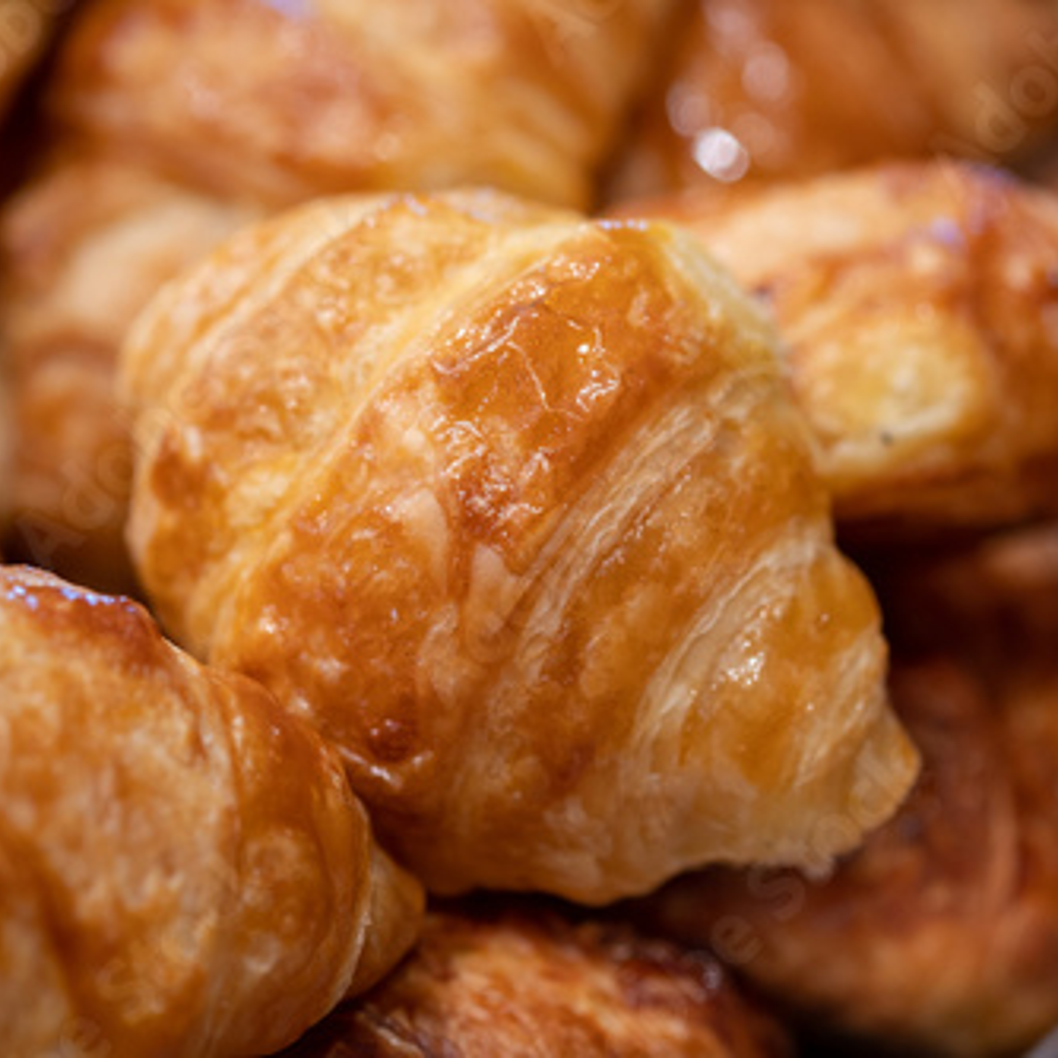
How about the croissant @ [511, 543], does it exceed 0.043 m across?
yes
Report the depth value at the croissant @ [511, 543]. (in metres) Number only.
0.233
